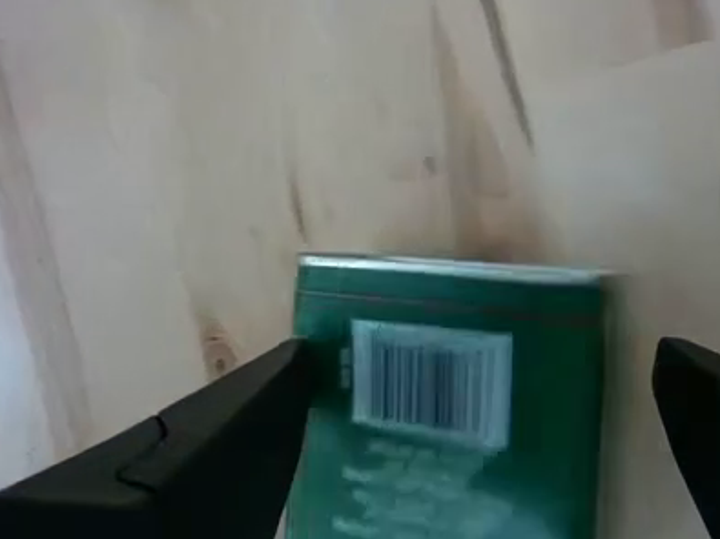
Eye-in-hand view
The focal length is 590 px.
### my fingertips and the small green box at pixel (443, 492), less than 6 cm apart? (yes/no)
Yes.

